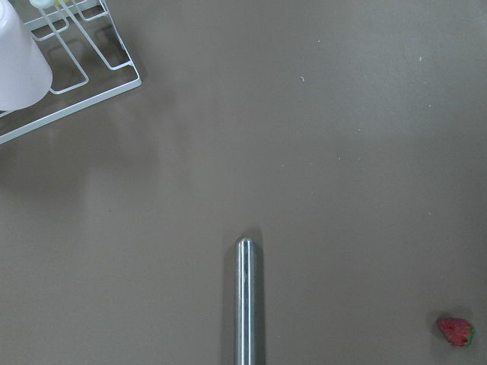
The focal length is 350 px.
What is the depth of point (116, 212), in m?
0.411
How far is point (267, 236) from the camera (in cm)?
42.1
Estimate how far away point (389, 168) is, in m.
0.456
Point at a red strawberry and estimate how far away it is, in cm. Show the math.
Location: (457, 330)
Edge pixels: (453, 345), (456, 318)
Span in the image = √((456 − 453)² + (345 − 318)²) = 27 px
Physical span ≈ 3.0 cm
Distance = focal length × physical span ÷ span in the image = 350 × 3.0 ÷ 27 = 38.9 cm
